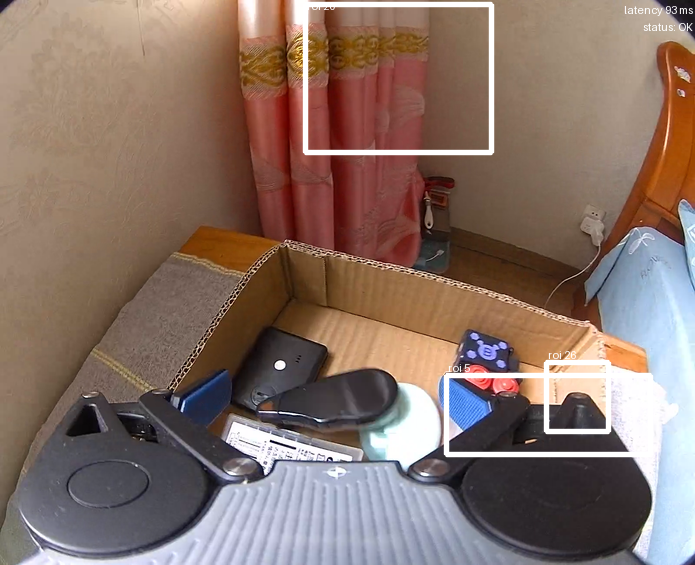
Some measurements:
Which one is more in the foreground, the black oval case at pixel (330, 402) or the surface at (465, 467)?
the surface at (465, 467)
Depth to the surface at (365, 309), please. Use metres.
0.258 m
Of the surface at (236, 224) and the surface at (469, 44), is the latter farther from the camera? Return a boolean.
true
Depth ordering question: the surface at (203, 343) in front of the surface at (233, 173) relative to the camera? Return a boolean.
true
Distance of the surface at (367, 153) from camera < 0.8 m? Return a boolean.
true
